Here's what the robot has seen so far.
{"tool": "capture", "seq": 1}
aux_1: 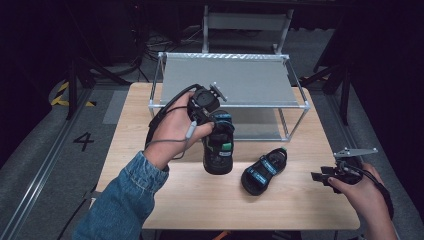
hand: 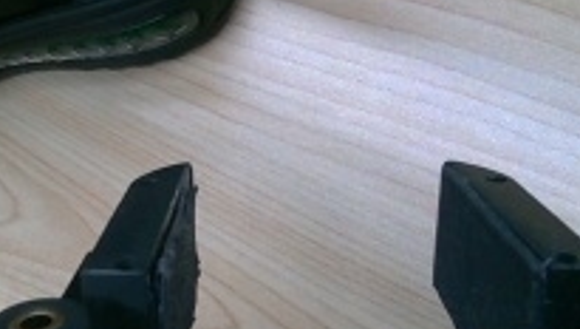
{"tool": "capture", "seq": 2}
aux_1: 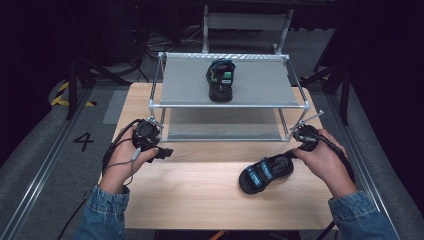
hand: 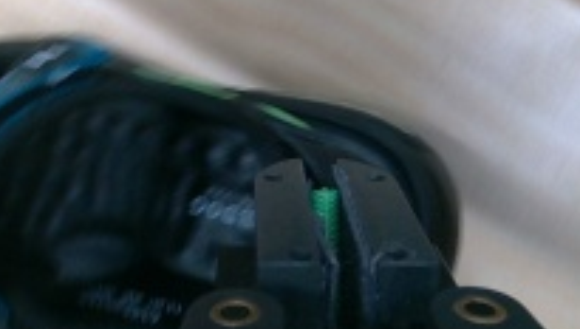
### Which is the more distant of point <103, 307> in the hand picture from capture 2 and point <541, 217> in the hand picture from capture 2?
Looks like point <541, 217> in the hand picture from capture 2.

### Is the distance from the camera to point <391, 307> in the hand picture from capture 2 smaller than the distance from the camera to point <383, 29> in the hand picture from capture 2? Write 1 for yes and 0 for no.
1

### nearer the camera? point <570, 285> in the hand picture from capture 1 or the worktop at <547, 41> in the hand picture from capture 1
Pretty sure it's point <570, 285> in the hand picture from capture 1.

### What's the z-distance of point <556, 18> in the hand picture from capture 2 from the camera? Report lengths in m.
Its depth is about 0.212 m.

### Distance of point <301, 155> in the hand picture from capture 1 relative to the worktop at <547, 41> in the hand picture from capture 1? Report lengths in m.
Around 0.084 m, point to point.

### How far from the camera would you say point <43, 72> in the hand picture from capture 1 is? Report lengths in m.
0.201 m or so.

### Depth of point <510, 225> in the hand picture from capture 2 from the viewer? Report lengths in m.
Roughly 0.207 m from the viewpoint.

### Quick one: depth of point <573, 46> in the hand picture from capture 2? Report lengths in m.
Close to 0.211 m.

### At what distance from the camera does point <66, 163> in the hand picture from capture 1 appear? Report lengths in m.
Roughly 0.191 m.

